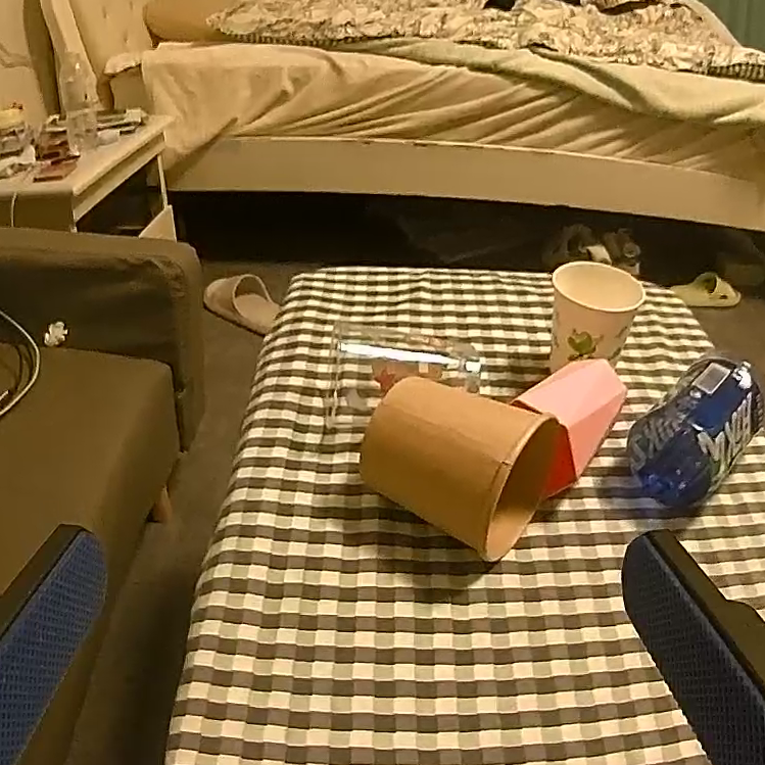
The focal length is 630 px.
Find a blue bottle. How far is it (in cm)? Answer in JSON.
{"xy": [695, 436], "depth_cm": 33.1}
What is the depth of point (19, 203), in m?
0.98
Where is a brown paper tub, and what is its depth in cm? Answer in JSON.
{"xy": [463, 459], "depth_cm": 30.9}
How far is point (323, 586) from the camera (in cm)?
32.4
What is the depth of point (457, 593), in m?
0.32
